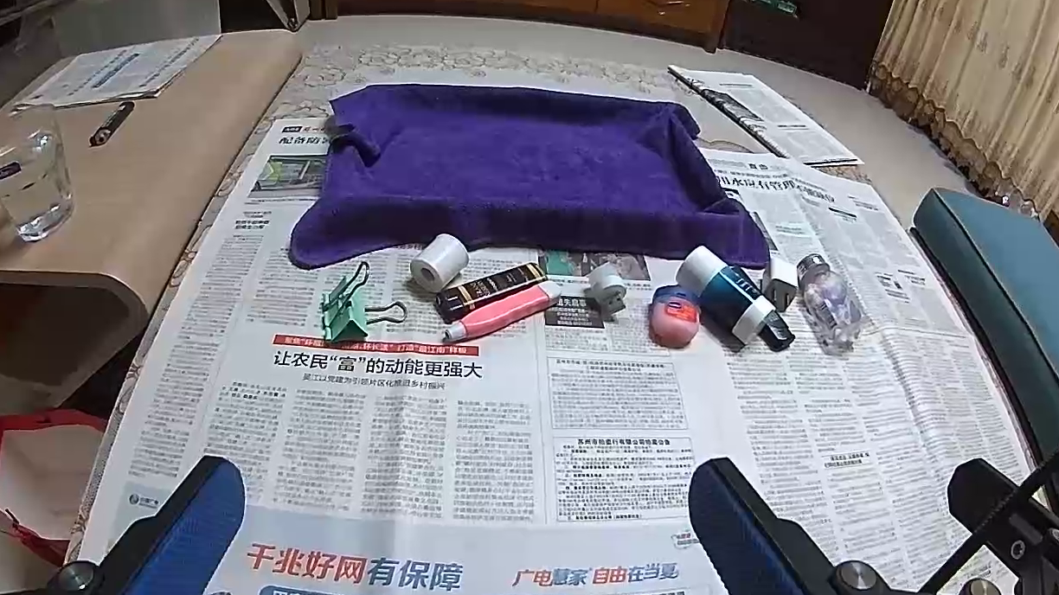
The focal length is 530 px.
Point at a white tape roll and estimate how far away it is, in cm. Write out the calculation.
Position in the image: (439, 259)
Endpoints: (416, 284), (462, 243)
Size in pixels = √((462 − 416)² + (284 − 243)²) = 62 px
Physical size ≈ 4.3 cm
Distance = focal length × physical size / size in pixels = 530 × 4.3 / 62 = 36.8 cm
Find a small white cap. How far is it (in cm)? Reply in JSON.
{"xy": [604, 285], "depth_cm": 36.3}
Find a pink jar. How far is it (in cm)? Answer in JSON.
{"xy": [676, 315], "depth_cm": 34.9}
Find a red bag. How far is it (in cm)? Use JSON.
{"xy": [35, 480], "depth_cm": 44.0}
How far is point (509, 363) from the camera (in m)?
0.34
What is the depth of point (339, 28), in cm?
193.3
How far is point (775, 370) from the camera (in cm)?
34.4
